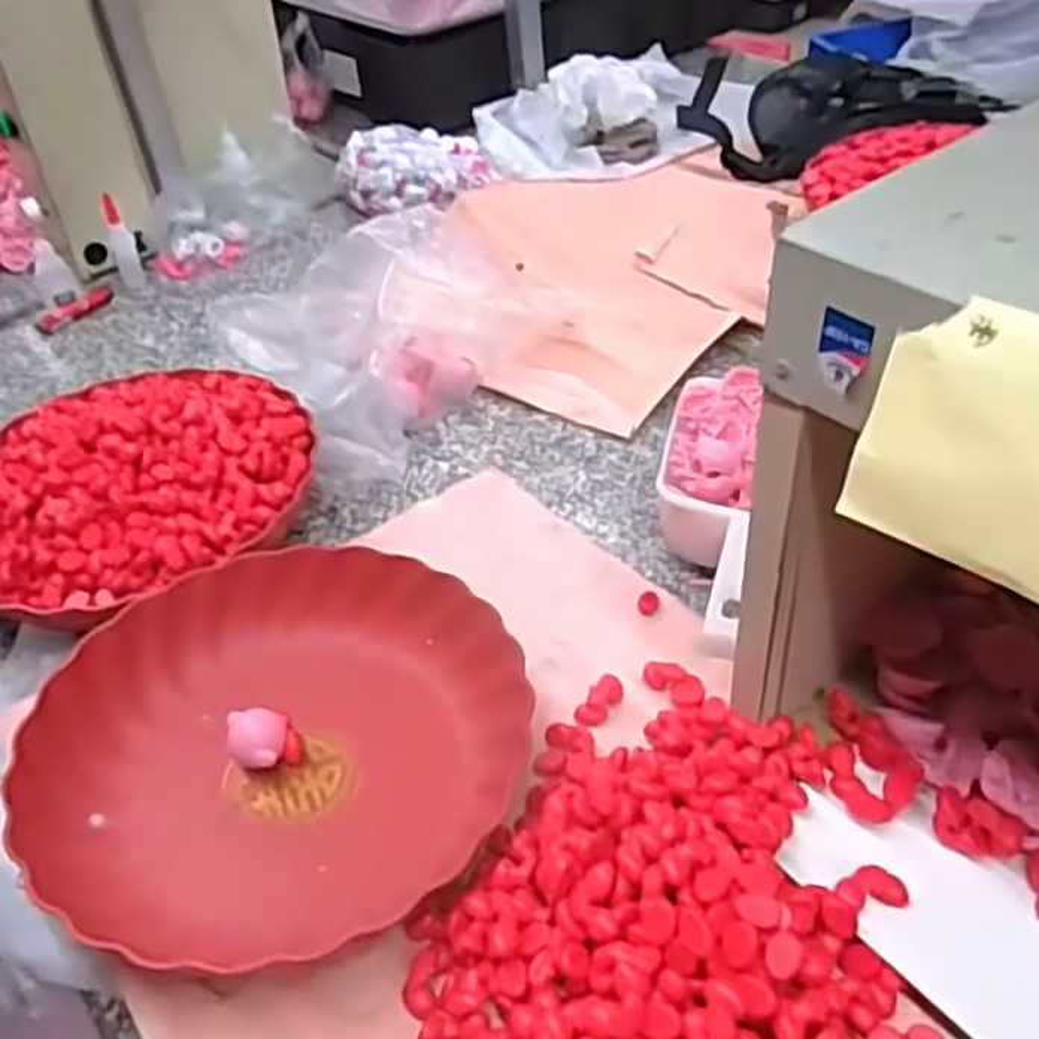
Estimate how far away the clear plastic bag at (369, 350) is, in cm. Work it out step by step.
Edges: (314, 465), (529, 310)
Physical size ≈ 19.7 cm
Size in pixels = √((529 - 314)² + (465 - 310)²) = 265 px
Focal length ≈ 990 px
Distance from the camera = focal length × physical size / size in pixels = 990 × 19.7 / 265 = 73.6 cm
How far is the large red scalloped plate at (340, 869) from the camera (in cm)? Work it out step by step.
Edges: (9, 761), (529, 761)
Physical size ≈ 26.6 cm
Size in pixels = 529 - 9 = 520 px
Distance from the camera = focal length × physical size / size in pixels = 990 × 26.6 / 520 = 50.6 cm
